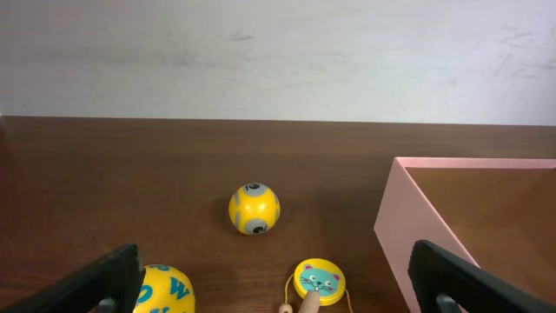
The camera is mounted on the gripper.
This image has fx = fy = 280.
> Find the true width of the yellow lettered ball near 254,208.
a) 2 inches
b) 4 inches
a
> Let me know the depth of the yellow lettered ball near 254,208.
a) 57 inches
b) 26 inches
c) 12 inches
c
